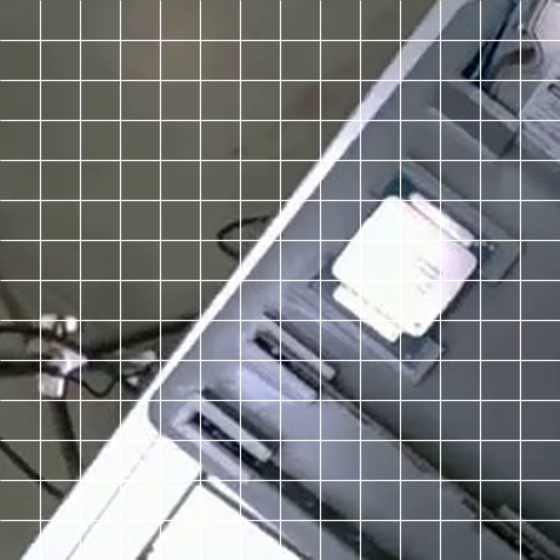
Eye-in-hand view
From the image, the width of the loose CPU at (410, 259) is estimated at 1.7 inches.
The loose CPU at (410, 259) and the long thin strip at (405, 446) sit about 2.7 inches from each other.
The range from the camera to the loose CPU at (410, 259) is 13.5 inches.
